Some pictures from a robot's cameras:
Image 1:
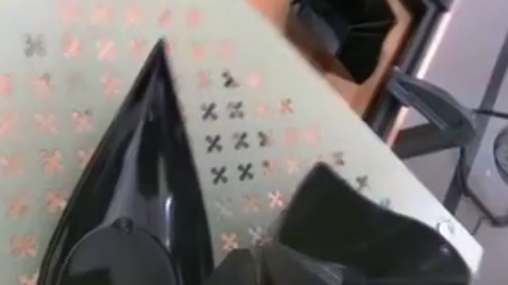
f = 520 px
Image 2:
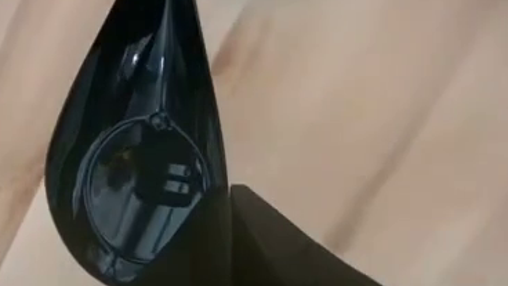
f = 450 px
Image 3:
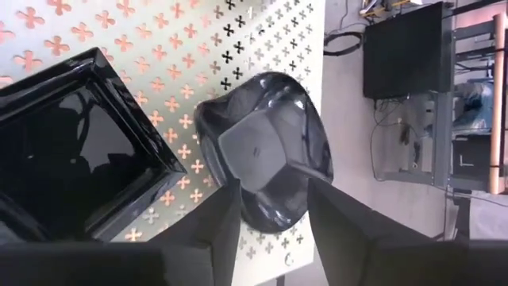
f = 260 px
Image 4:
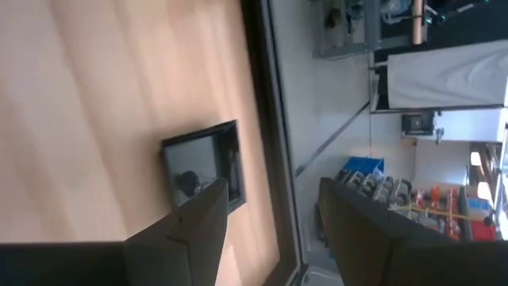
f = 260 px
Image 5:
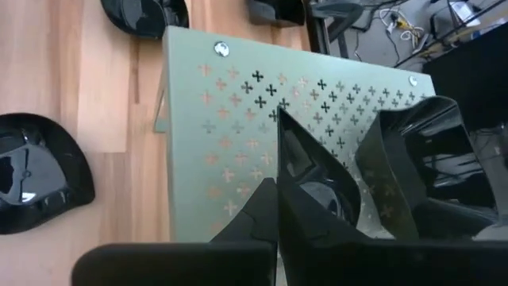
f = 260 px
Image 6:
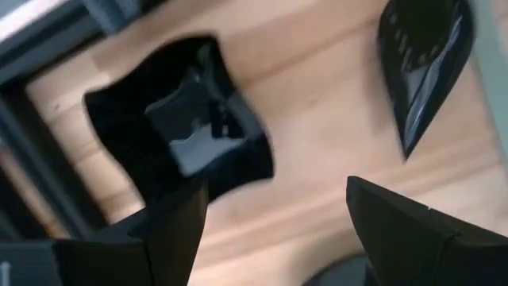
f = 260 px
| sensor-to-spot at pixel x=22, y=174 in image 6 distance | 18.8 centimeters. |
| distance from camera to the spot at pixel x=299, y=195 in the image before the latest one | 8.6 centimeters. |
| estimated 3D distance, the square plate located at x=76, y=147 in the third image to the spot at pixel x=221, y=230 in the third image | 7.6 centimeters. |
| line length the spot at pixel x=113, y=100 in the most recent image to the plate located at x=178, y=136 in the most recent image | 4.5 centimeters. |
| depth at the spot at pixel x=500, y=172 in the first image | 186.8 centimeters. |
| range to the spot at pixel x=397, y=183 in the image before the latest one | 14.4 centimeters. |
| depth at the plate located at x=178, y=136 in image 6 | 16.7 centimeters. |
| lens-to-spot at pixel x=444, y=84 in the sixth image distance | 13.5 centimeters. |
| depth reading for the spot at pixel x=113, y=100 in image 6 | 15.9 centimeters. |
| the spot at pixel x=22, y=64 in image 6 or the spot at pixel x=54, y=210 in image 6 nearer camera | The spot at pixel x=22, y=64 in image 6. |
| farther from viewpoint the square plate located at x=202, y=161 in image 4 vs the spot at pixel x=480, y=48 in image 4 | The spot at pixel x=480, y=48 in image 4. |
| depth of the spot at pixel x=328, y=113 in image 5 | 16.8 centimeters. |
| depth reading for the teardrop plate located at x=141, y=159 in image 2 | 10.2 centimeters. |
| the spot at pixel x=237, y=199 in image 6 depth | 18.1 centimeters. |
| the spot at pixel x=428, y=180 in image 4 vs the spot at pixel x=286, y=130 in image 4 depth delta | 417.1 centimeters. |
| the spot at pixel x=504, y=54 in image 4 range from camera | 298.7 centimeters. |
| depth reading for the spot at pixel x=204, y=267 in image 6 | 19.7 centimeters. |
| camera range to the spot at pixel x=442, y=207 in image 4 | 232.7 centimeters. |
